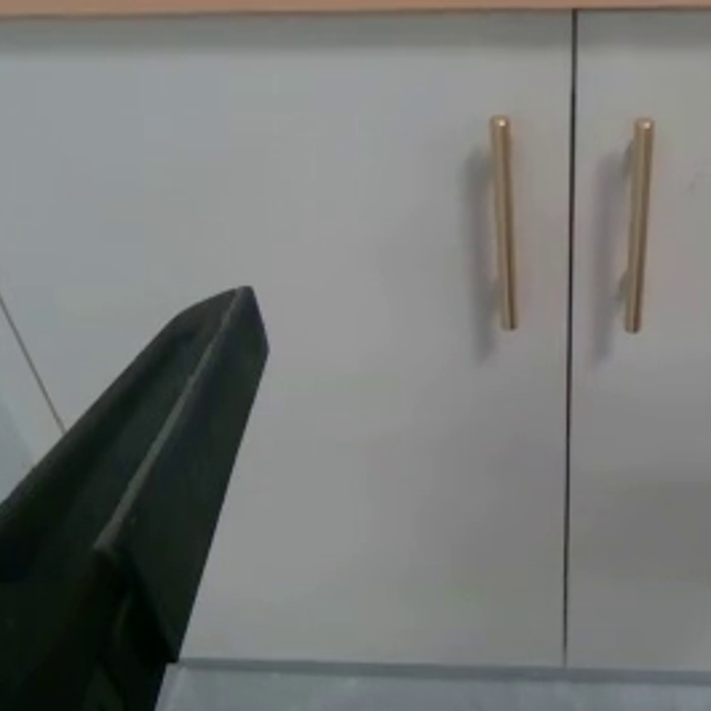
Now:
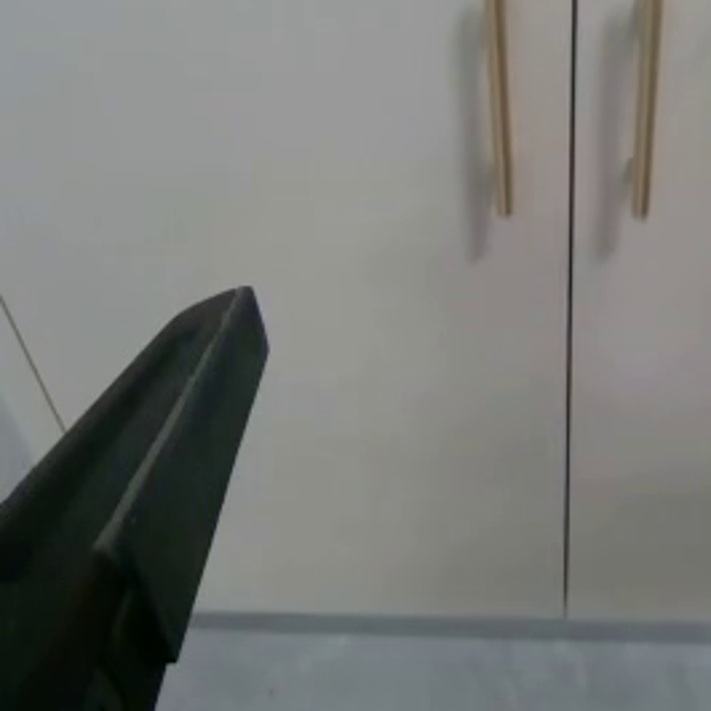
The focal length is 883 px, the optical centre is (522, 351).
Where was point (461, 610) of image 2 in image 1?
[466, 659]
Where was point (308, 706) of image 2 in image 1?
out of view
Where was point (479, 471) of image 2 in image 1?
[484, 539]
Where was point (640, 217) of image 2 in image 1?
[632, 332]
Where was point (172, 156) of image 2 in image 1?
[203, 273]
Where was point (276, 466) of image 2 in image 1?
[294, 534]
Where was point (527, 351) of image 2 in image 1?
[529, 437]
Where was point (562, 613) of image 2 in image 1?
[562, 660]
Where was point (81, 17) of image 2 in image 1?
[122, 158]
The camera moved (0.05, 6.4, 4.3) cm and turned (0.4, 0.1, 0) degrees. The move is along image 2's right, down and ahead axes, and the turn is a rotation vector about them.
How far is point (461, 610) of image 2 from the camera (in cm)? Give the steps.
Match in image 1: (466, 659)
Lens distortion: small
Corrected for the turn = (466, 659) rotated by (-0.4, -0.1, 0) degrees = (464, 666)
Disparity in y = 666 - 610 = 56 px
Pixels from centre = 666 - 351 = 315 px
Depth = (focal length · move down - pixels from centre · move ahead) / disparity = (883 · 6.4 - 315 · 4.3) / 56 = (5651.2 - 1354.5) / 56 = 4296.7 / 56 = 76.7 cm
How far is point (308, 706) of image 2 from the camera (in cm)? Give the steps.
Match in image 1: out of view, so can't triangulate
Depth ≈ 81.2 cm
